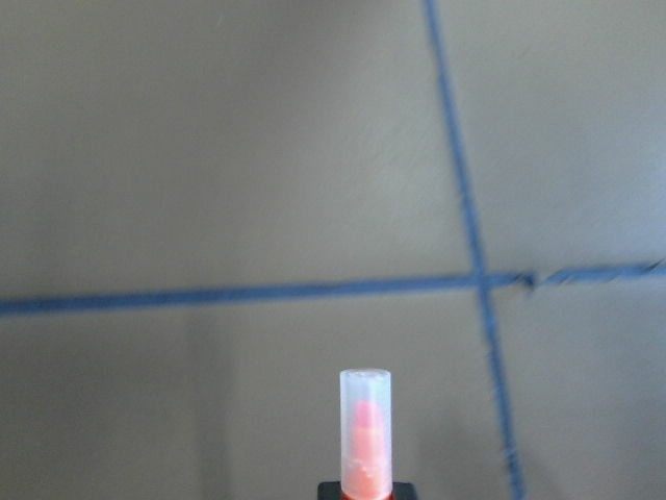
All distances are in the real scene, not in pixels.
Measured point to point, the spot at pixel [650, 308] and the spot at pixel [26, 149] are 16.3 inches apart.
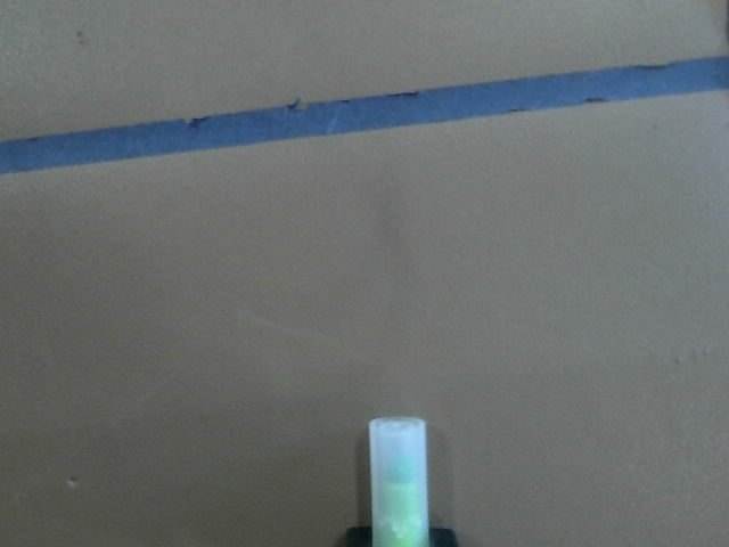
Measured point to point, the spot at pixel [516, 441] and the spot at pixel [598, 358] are 1.4 inches apart.
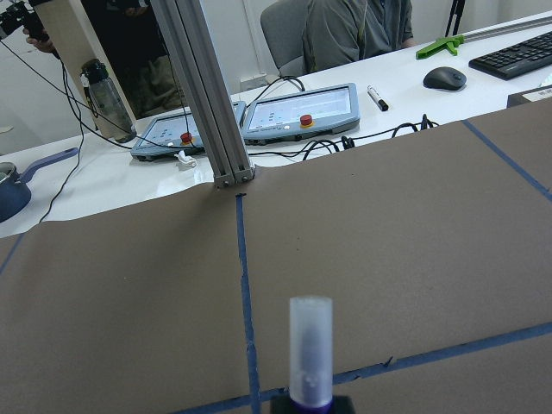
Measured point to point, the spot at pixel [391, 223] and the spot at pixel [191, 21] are 14.7 inches apart.
